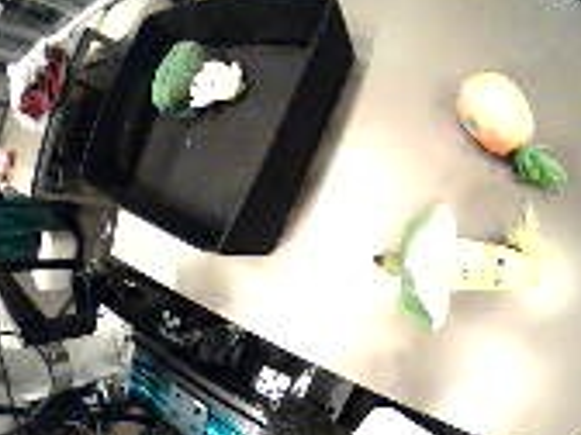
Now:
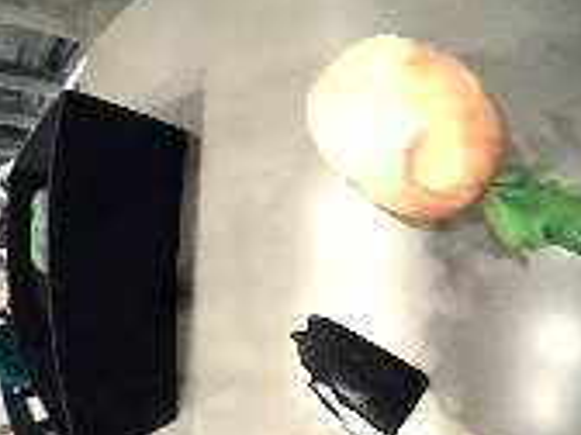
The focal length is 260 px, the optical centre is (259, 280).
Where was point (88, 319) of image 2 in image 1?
[289, 134]
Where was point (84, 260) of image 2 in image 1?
[304, 97]
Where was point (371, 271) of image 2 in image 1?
[455, 173]
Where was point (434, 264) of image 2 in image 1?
[484, 180]
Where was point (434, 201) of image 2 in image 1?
[499, 145]
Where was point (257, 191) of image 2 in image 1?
[400, 114]
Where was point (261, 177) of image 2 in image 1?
[404, 108]
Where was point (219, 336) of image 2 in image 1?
[345, 190]
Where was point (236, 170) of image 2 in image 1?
[388, 99]
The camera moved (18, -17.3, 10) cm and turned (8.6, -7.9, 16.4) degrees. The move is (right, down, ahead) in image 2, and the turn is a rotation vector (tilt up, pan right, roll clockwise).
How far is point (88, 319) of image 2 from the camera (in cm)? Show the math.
Same point in image 1: (289, 134)
Lens distortion: too large to triangulate
Depth ≈ 20.1 cm
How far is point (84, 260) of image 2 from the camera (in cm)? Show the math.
Same point in image 1: (304, 97)
Lens distortion: too large to triangulate
Depth ≈ 19.3 cm
